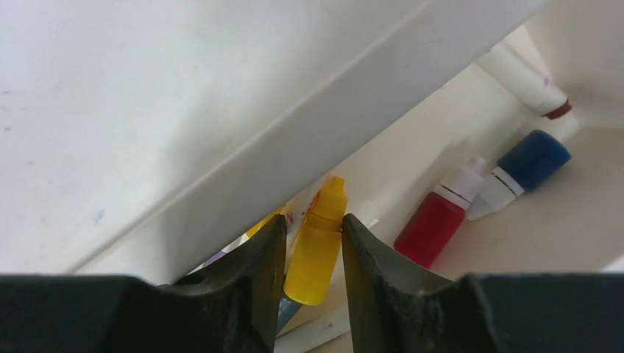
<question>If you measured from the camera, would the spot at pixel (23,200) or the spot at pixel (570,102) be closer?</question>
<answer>The spot at pixel (23,200).</answer>
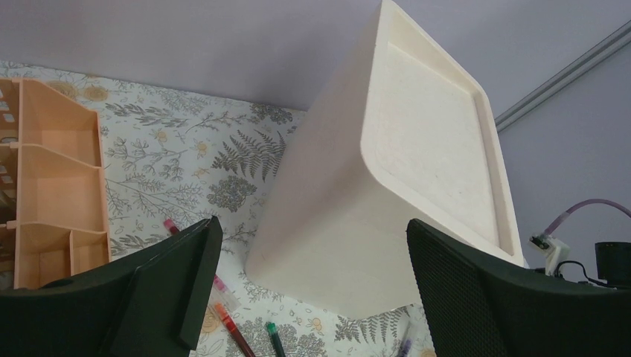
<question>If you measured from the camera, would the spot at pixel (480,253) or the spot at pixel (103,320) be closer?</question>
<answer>The spot at pixel (103,320).</answer>
